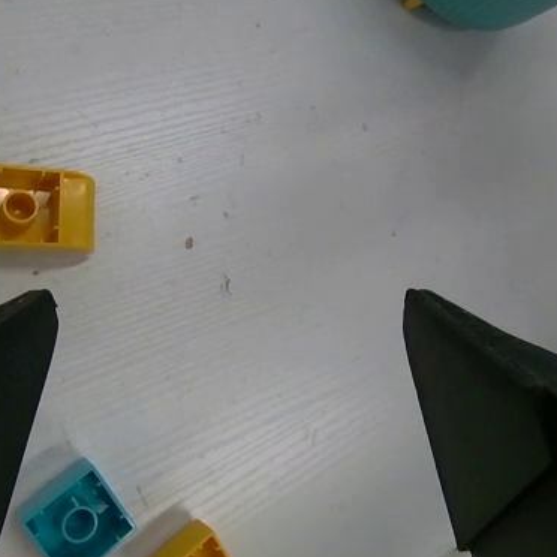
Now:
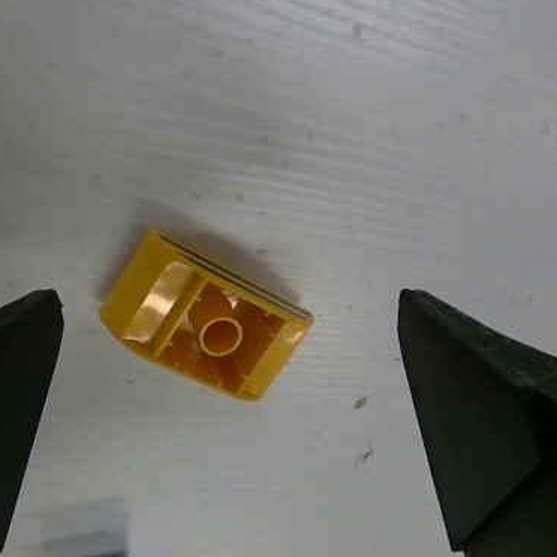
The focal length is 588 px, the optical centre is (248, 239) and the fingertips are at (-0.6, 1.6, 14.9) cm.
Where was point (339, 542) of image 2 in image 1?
[260, 371]
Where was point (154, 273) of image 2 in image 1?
out of view
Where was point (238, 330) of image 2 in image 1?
[31, 196]
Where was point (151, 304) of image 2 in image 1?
out of view
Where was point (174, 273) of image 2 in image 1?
out of view
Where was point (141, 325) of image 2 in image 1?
out of view
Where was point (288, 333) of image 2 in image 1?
[72, 187]
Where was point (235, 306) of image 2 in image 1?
[16, 177]
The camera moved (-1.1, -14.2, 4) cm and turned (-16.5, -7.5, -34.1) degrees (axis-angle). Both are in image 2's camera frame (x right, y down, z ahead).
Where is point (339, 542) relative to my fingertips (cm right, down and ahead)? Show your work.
Match in image 1: (260, 371)
Lens distortion: small
With the camera's turn undone = (260, 371) rotated by (16.5, 7.5, 34.1) degrees = (306, 216)
Disparity in y = 216 - 542 = -326 px
Pixels from centre = 216 - 239 = -23 px
Depth = (focal length × move down - pixels from centre × move ahead) / disparity = (588 × (-14.2) - (-23) × 4) / (-326) = (-8349.6 - (-92)) / (-326) = -8257.6 / (-326) = 25.3 cm
Right of the camera ≈ 3.9 cm
Down from the camera ≈ 13.2 cm
From the fingertips = (right, down, depth) - fingertips = (3.9, 13.2, 25.3) - (-0.6, 1.6, 14.9) = (4.5, 11.6, 10.4) cm
Between the fingers? no
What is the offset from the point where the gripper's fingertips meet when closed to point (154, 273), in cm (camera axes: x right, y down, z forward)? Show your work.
Match in image 1: out of view, so can't triangulate
Depth by eye ≈ 16.8 cm
Right of the camera = (x - centre x) × depth / focal length = (154 - 248) × 16.8 / 588 = -2.7 cm
Down from the camera = (y - centre y) × depth / focal length = (273 - 239) × 16.8 / 588 = 1.0 cm
From the fingertips = (right, down, depth) - fingertips = (-2.7, 1.0, 16.8) - (-0.6, 1.6, 14.9) = (-2.1, -0.6, 1.9) cm
Between the fingers? no
